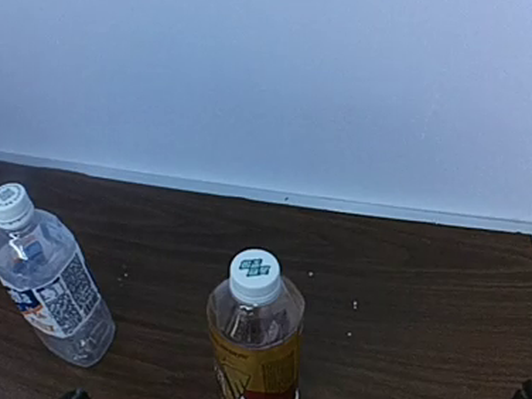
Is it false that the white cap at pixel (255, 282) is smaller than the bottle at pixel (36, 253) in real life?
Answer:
no
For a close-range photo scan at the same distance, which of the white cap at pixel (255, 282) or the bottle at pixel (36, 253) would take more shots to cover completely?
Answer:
the bottle
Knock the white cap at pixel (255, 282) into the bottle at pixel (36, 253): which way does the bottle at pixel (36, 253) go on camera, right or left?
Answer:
left
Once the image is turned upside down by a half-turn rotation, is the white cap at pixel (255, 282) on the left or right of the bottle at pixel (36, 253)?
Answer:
left
